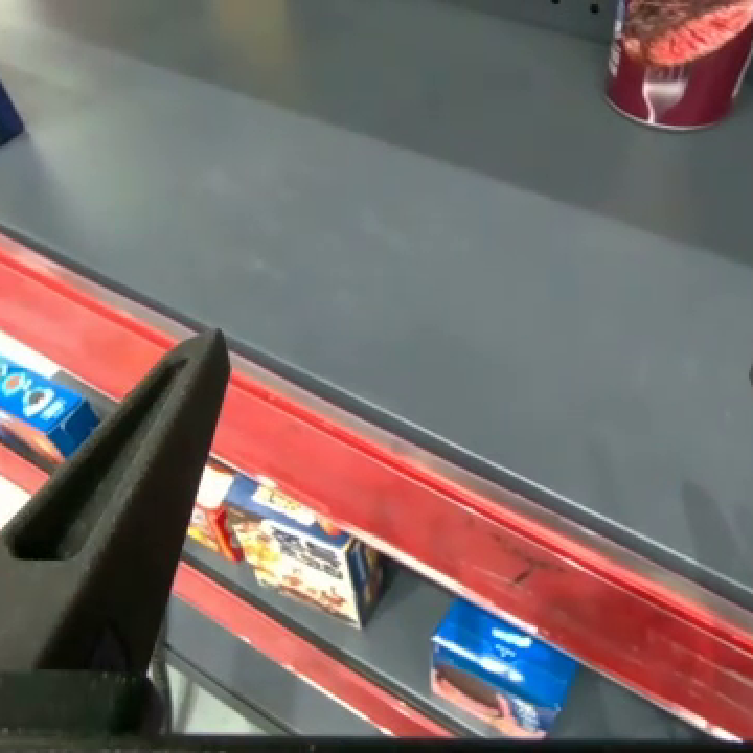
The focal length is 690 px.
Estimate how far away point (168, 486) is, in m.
0.09
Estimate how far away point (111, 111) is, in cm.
38.1
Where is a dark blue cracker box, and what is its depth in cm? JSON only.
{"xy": [503, 676], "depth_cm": 46.8}
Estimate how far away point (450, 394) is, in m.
0.27
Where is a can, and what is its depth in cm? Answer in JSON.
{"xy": [685, 40], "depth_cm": 34.1}
